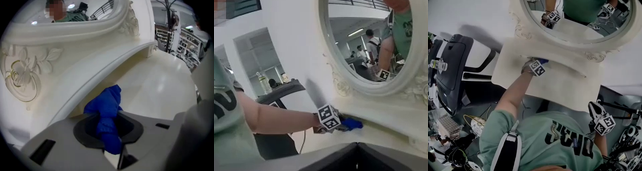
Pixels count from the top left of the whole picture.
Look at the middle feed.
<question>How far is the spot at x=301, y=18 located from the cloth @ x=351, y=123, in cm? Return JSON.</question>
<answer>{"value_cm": 86.3}</answer>
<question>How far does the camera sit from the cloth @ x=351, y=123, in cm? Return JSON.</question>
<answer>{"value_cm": 50.7}</answer>
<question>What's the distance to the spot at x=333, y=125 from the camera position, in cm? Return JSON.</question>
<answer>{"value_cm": 43.5}</answer>
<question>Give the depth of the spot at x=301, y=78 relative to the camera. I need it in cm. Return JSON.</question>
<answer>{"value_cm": 143.0}</answer>
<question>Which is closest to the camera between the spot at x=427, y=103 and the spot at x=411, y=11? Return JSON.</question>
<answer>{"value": "spot at x=411, y=11"}</answer>
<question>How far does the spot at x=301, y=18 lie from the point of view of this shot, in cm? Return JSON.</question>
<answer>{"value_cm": 83.0}</answer>
